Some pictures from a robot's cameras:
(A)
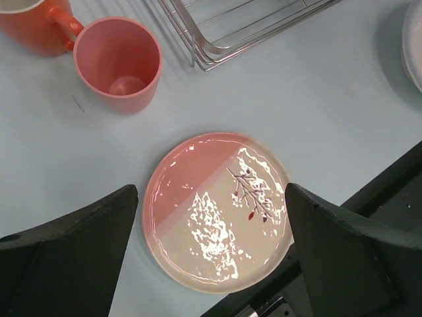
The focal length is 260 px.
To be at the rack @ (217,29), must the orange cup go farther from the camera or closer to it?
farther
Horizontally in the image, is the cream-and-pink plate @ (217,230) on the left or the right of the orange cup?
right
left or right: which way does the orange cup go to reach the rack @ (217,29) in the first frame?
right
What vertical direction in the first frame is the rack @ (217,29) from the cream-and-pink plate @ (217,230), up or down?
up
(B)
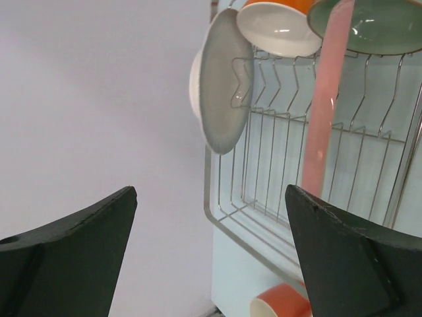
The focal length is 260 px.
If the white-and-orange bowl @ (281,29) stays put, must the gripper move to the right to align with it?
Yes.
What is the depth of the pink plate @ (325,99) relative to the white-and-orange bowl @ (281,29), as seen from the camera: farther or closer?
closer
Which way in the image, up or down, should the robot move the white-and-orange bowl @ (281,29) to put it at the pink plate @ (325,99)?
down
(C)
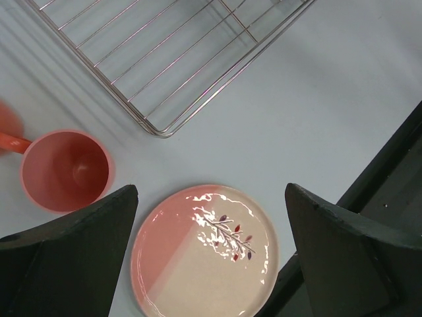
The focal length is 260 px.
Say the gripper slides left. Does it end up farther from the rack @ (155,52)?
No.
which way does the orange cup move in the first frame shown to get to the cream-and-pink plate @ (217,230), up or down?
down
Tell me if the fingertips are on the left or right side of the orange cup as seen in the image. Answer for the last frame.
right
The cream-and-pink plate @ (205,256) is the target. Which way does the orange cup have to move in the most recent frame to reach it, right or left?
right
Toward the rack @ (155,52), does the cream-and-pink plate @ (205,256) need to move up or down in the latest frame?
up
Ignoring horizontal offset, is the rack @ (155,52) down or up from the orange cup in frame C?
up
